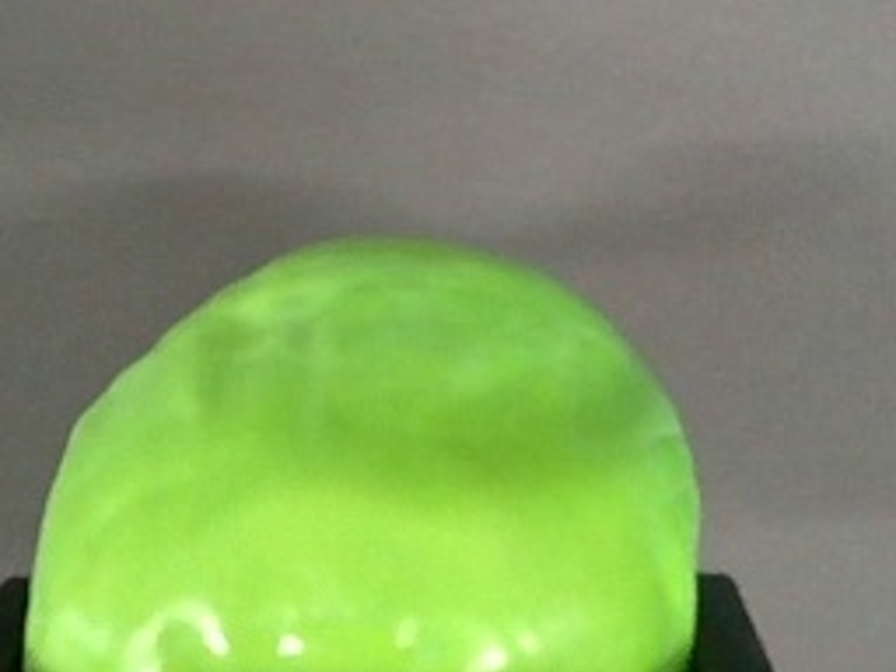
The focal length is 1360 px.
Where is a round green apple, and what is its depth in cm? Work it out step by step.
Location: (362, 631)
Edge pixels: (32, 602), (688, 649)
Apparent size = sqrt((688 - 32)^2 + (649 - 602)^2) = 658 px
Physical size ≈ 6.5 cm
Depth = focal length * physical size / apparent size = 1360 * 6.5 / 658 = 13.4 cm
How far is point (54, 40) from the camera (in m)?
0.239
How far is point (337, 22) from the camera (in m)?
0.239
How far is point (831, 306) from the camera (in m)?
0.261
